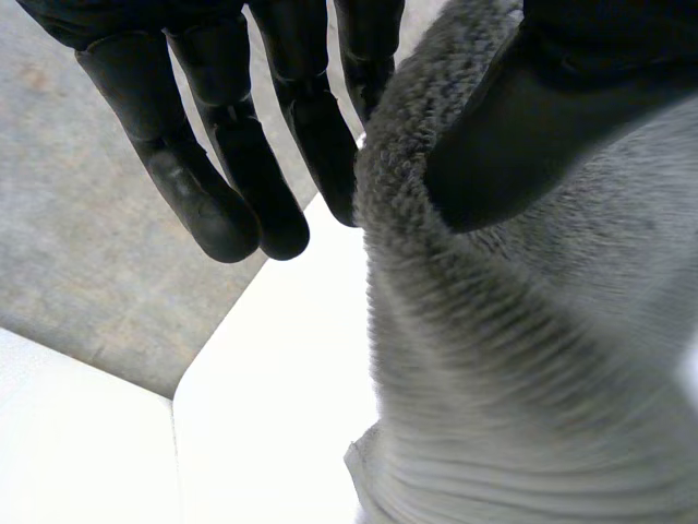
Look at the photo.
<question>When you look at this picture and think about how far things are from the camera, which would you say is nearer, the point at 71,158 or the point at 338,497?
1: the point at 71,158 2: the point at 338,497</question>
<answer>2</answer>
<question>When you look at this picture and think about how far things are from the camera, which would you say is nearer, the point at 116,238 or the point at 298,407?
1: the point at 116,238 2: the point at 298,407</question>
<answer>2</answer>
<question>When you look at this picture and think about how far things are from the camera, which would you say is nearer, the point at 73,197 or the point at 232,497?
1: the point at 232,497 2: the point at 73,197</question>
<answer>1</answer>
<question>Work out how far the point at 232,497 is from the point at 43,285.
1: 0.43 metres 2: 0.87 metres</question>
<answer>1</answer>
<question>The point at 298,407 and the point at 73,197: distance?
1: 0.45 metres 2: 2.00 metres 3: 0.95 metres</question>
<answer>1</answer>
